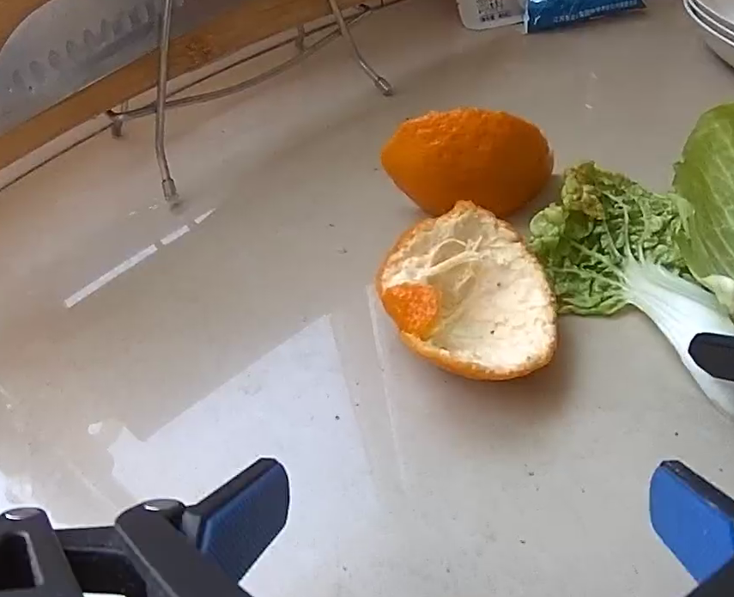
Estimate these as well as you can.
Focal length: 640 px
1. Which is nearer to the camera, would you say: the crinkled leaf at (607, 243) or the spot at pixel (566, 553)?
spot at pixel (566, 553)
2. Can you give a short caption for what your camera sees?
Orange peel and leafy greens on a counter
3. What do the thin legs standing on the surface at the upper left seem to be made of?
Metal
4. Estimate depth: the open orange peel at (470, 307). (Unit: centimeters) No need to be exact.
23
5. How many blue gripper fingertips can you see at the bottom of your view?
Two
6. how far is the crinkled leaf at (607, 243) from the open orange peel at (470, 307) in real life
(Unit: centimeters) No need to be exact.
7
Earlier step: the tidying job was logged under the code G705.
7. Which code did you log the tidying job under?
The tidying job was logged under the code G705.
